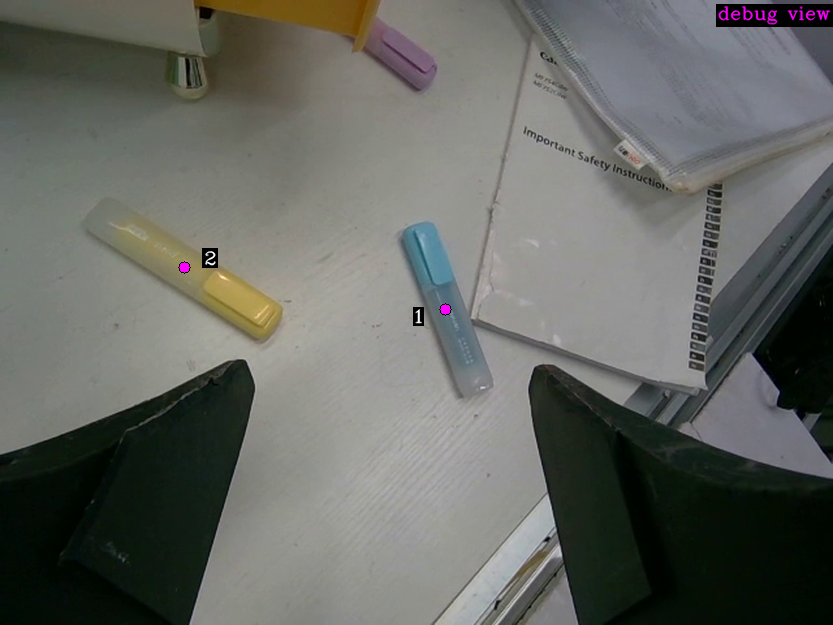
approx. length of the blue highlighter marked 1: 0.12 m
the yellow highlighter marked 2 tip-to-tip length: 0.12 m
